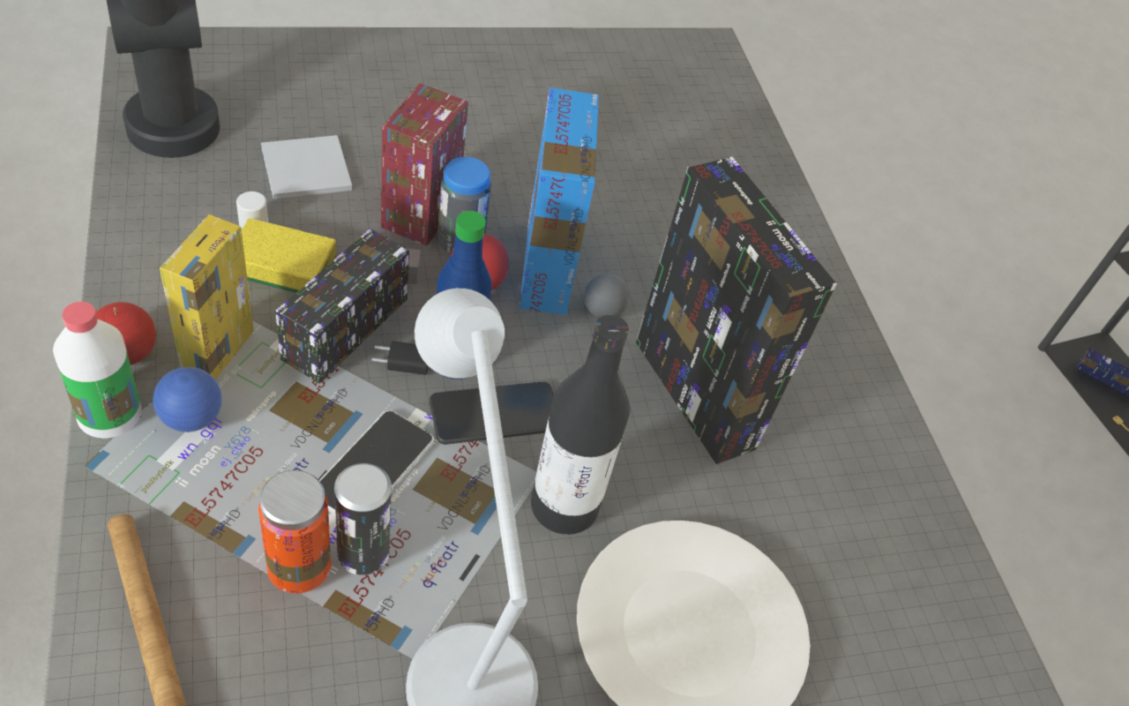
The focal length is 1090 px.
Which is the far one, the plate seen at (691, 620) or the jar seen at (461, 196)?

the jar

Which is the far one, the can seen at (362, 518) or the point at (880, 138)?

the point at (880, 138)

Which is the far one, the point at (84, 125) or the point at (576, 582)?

the point at (84, 125)

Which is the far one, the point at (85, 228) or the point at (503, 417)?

the point at (85, 228)

